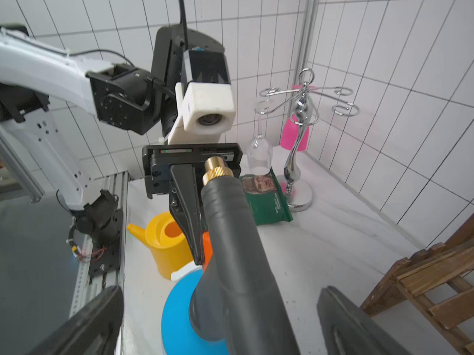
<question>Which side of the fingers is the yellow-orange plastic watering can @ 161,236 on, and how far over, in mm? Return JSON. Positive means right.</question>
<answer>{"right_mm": -127}</answer>
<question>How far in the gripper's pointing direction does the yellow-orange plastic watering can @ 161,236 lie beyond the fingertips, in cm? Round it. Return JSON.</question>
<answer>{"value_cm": 27}</answer>
